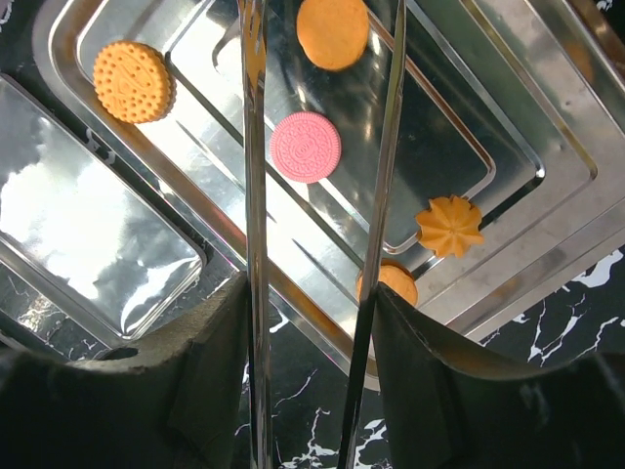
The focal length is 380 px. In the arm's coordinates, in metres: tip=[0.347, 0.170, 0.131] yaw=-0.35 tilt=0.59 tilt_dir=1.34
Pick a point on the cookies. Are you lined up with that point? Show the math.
Cookies: pixel (305, 147)
Spot straight below the gripper: (327, 218)
Error right in the image: about -0.014 m
Error up in the image: about 0.049 m
Image right, in the arm's axes = (cos(yaw), sin(yaw)) = (cos(-0.35), sin(-0.35)) = (0.939, -0.343)
Image up, in the arm's axes = (-sin(yaw), cos(yaw)) = (0.343, 0.939)
Move = error right * image right + error up * image up = -0.014 * (0.939, -0.343) + 0.049 * (0.343, 0.939) = (0.004, 0.051) m
New position = tip + move = (0.347, 0.170) + (0.004, 0.051) = (0.351, 0.221) m
Distance to move = sqrt(0.004^2 + 0.051^2) = 0.051 m
Lined up (within 0.02 m)? 0.051 >= 0.02, so no
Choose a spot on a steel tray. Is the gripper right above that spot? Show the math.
Steel tray: pixel (547, 225)
Spot straight below the gripper: (327, 218)
Error right in the image: about 0.145 m
Error up in the image: about -0.001 m
Image right, in the arm's axes = (cos(yaw), sin(yaw)) = (cos(-0.35), sin(-0.35)) = (0.939, -0.343)
Image up, in the arm's axes = (-sin(yaw), cos(yaw)) = (0.343, 0.939)
Move = error right * image right + error up * image up = 0.145 * (0.939, -0.343) + (-0.001) * (0.343, 0.939) = (0.136, -0.051) m
New position = tip + move = (0.347, 0.170) + (0.136, -0.051) = (0.483, 0.119) m
Distance to move = sqrt(0.136^2 + (-0.051)^2) = 0.145 m
Lined up (within 0.02 m)? 0.145 >= 0.02, so no
